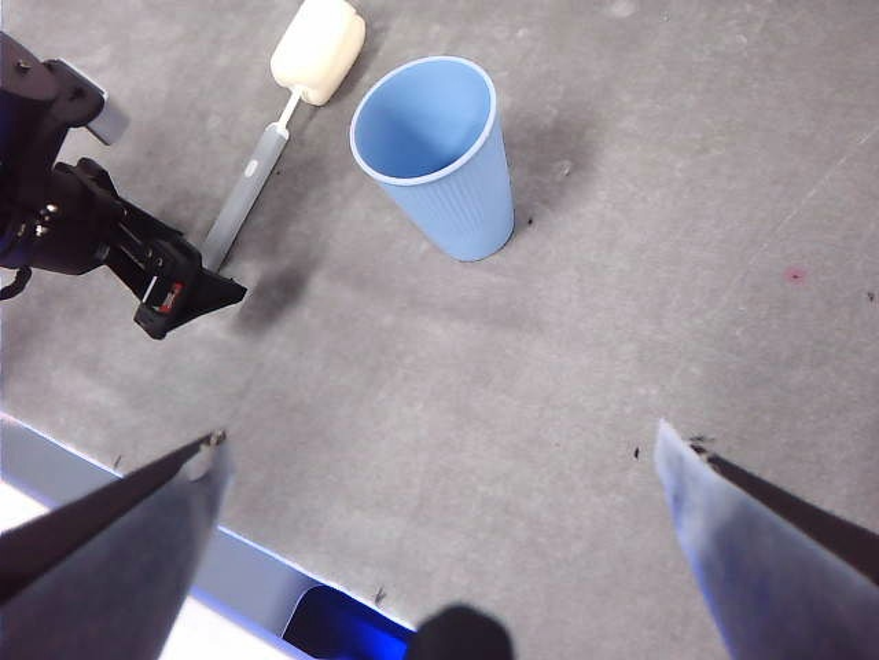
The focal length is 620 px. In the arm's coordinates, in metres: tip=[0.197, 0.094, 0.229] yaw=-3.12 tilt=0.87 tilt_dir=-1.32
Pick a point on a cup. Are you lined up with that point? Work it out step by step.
Cup: at (440, 151)
Spot straight below the gripper: (559, 564)
Error right in the image ≈ -0.053 m
Error up in the image ≈ 0.247 m
Image right, in the arm's axes = (cos(yaw), sin(yaw)) = (cos(-3.12), sin(-3.12)) = (-1.000, -0.022)
Image up, in the arm's axes = (-sin(yaw), cos(yaw)) = (0.022, -1.000)
Move = error right × image right + error up × image up = -0.053 × (-1.000, -0.022) + 0.247 × (0.022, -1.000) = (0.058, -0.246) m
New position = tip + move = (0.197, 0.094) + (0.058, -0.246) = (0.255, -0.152) m
Length of the move = √(0.058² + (-0.246)²) = 0.253 m
Lined up (within 0.02 m)? 0.253 ≥ 0.02, so no
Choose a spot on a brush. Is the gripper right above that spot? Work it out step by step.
Brush: at (256, 171)
Spot straight below the gripper: (559, 564)
Error right in the image ≈ -0.213 m
Error up in the image ≈ 0.293 m
Image right, in the arm's axes = (cos(yaw), sin(yaw)) = (cos(-3.12), sin(-3.12)) = (-1.000, -0.022)
Image up, in the arm's axes = (-sin(yaw), cos(yaw)) = (0.022, -1.000)
Move = error right × image right + error up × image up = -0.213 × (-1.000, -0.022) + 0.293 × (0.022, -1.000) = (0.219, -0.288) m
New position = tip + move = (0.197, 0.094) + (0.219, -0.288) = (0.416, -0.194) m
Length of the move = √(0.219² + (-0.288)²) = 0.362 m
Lined up (within 0.02 m)? 0.362 ≥ 0.02, so no
